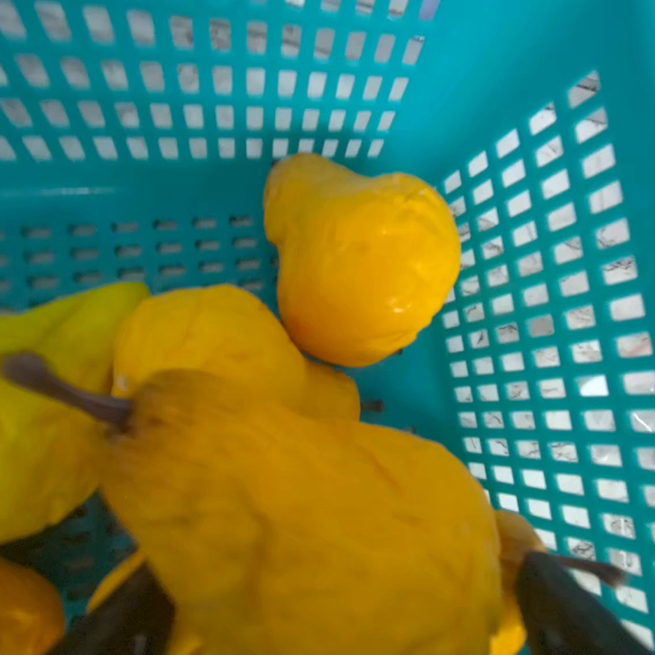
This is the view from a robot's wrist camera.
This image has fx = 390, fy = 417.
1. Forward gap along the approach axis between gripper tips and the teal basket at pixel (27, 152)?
92 millimetres
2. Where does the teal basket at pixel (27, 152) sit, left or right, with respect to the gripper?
left
